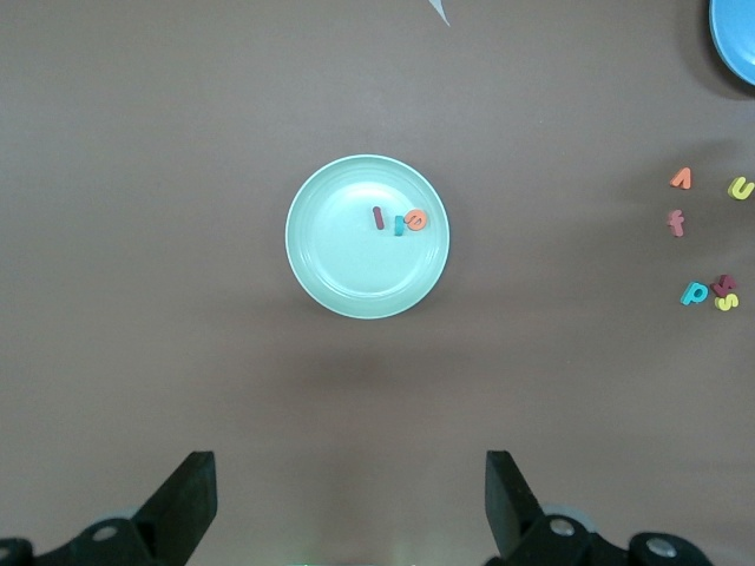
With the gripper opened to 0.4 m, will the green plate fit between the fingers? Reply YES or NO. YES.
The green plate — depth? 0.576 m, roughly.
